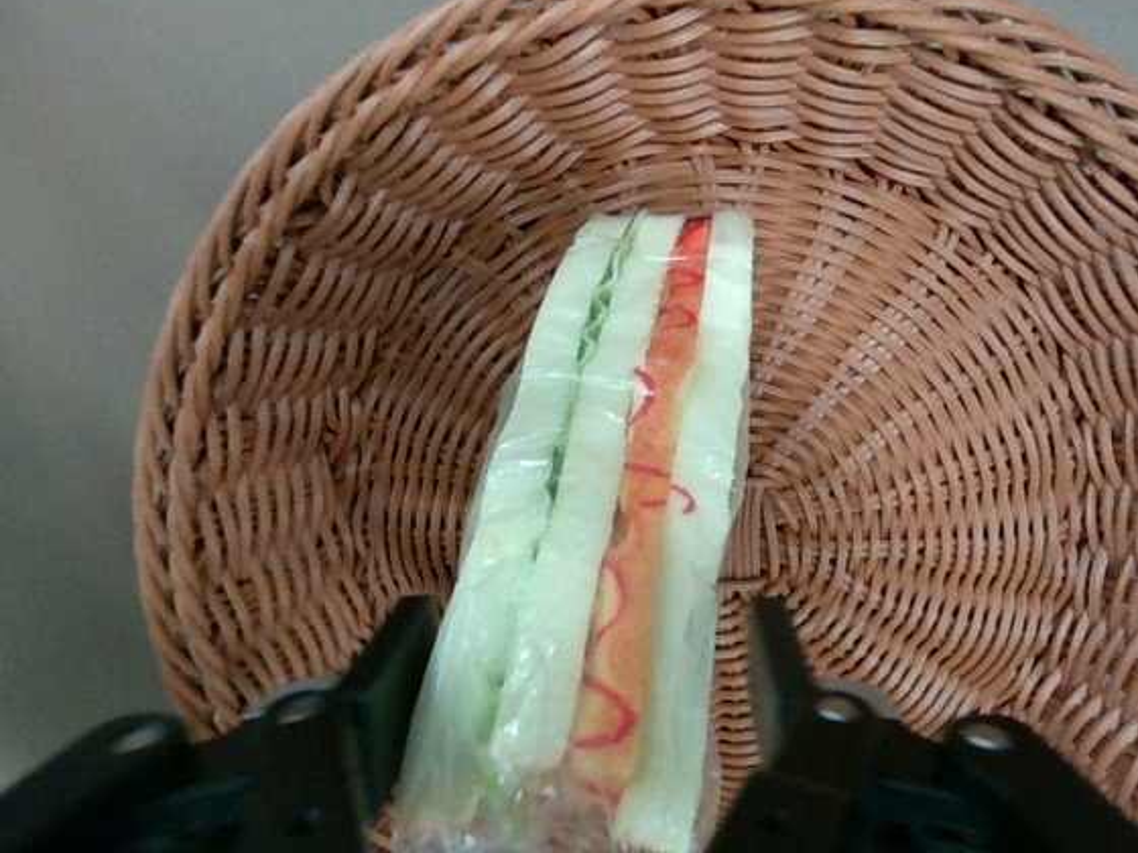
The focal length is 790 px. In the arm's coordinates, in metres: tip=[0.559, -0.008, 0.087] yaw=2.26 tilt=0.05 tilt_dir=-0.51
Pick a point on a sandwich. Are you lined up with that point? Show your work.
Sandwich: at (633, 468)
Going straight down, the gripper lands at: (597, 628)
Gap right in the image: about 0.008 m
Gap up in the image: about 0.035 m
Image right, in the arm's axes = (cos(yaw), sin(yaw)) = (cos(2.26), sin(2.26)) = (-0.636, 0.772)
Image up, in the arm's axes = (-sin(yaw), cos(yaw)) = (-0.772, -0.636)
Move = gap right * image right + gap up * image up = 0.008 * (-0.636, 0.772) + 0.035 * (-0.772, -0.636) = (-0.032, -0.016) m
Target = tip + move = (0.559, -0.008) + (-0.032, -0.016) = (0.527, -0.024) m
Distance to move = sqrt((-0.032)^2 + (-0.016)^2) = 0.036 m
Lined up (within 0.02 m)? 0.036 >= 0.02, so no
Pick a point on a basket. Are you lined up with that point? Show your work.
Basket: at (976, 285)
Going straight down, the gripper lands at: (597, 628)
Gap right in the image: about 0.099 m
Gap up in the image: about 0.065 m
Image right, in the arm's axes = (cos(yaw), sin(yaw)) = (cos(2.26), sin(2.26)) = (-0.636, 0.772)
Image up, in the arm's axes = (-sin(yaw), cos(yaw)) = (-0.772, -0.636)
Move = gap right * image right + gap up * image up = 0.099 * (-0.636, 0.772) + 0.065 * (-0.772, -0.636) = (-0.113, 0.035) m
Target = tip + move = (0.559, -0.008) + (-0.113, 0.035) = (0.446, 0.027) m
Distance to move = sqrt((-0.113)^2 + 0.035^2) = 0.118 m
Lined up (within 0.02 m)? 0.118 >= 0.02, so no
